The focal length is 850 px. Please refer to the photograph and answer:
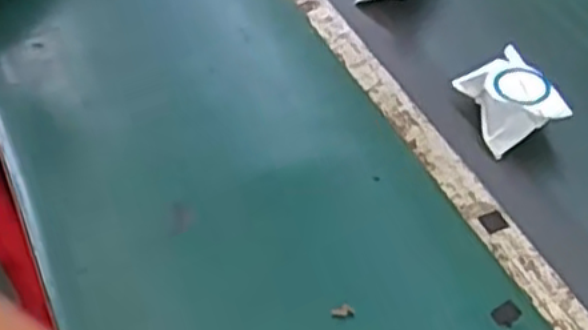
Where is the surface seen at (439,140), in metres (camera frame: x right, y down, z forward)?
(0.141, -0.024, 0.820)

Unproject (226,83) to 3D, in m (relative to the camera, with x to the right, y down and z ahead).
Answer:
(-0.073, -0.088, 0.917)

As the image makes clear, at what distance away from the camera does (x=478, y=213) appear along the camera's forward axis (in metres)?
0.749

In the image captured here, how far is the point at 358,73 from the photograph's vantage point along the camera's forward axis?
880 millimetres

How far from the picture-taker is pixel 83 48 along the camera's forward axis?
3.084ft

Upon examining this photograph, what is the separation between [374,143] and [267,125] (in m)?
0.117

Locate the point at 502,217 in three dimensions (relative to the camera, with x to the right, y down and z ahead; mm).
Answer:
(184, 46, 741)

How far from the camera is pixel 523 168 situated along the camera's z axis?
2.649 ft

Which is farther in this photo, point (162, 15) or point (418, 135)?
point (162, 15)

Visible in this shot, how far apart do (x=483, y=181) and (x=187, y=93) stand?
1.064 feet

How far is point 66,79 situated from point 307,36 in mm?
262

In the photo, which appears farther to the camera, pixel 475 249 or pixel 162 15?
pixel 162 15

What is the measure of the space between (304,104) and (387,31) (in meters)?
0.154

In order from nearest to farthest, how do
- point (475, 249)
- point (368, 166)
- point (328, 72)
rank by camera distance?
1. point (475, 249)
2. point (368, 166)
3. point (328, 72)

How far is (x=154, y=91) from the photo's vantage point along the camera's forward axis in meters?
0.896

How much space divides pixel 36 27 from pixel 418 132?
0.447 m

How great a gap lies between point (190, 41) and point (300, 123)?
0.581 feet

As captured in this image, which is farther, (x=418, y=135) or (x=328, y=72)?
(x=328, y=72)

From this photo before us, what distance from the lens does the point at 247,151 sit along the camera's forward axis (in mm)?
852

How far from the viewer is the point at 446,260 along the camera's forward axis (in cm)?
70.8

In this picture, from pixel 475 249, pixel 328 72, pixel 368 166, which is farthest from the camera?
pixel 328 72

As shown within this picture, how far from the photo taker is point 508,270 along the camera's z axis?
2.321 feet

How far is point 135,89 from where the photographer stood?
2.928 feet
